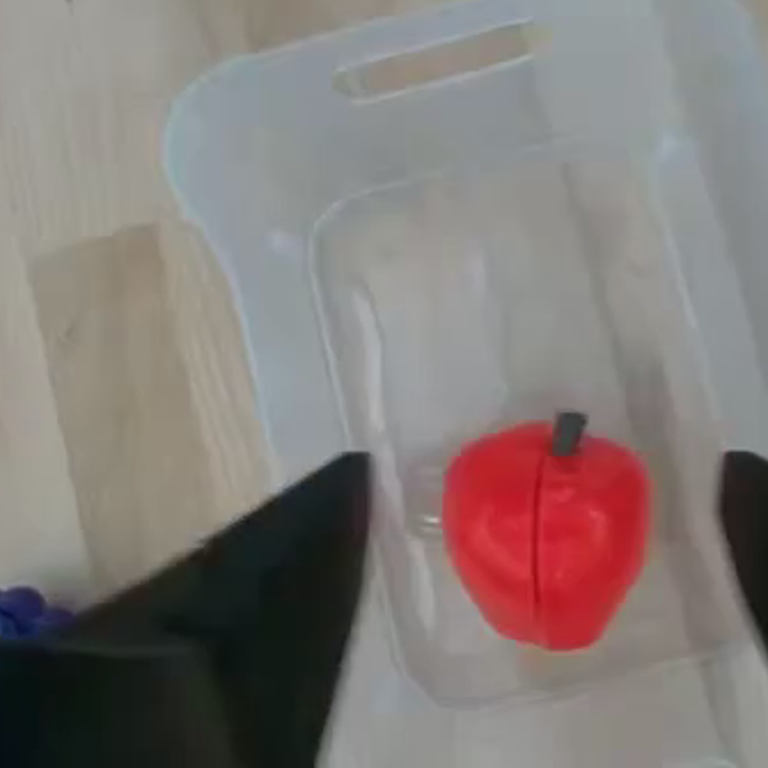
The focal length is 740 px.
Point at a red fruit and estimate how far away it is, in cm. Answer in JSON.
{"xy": [542, 482], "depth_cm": 18.7}
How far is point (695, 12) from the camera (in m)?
0.248
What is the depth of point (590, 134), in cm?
24.7
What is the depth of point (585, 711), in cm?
23.3
